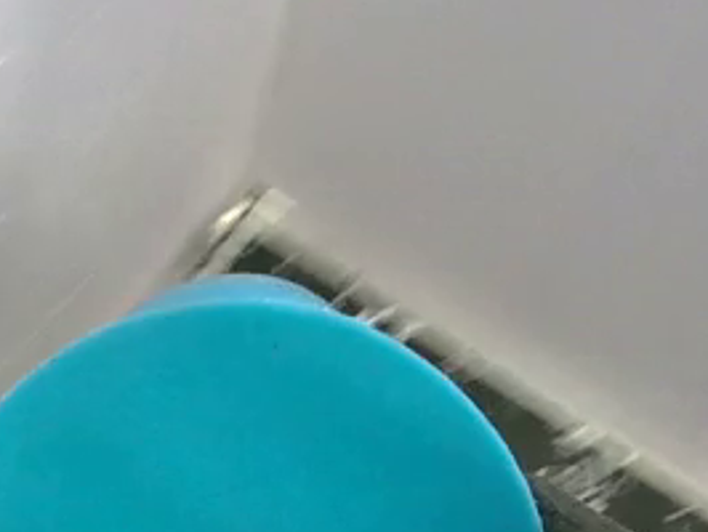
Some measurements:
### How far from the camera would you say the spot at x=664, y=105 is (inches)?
22.1 inches.

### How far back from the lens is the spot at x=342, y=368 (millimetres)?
It's 123 millimetres away.

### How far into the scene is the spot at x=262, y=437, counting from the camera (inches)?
Close to 4.7 inches.

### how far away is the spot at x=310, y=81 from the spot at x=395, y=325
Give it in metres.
Roughly 0.171 metres.

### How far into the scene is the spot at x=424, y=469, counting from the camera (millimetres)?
It's 123 millimetres away.

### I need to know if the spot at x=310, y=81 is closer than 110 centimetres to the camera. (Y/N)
Y

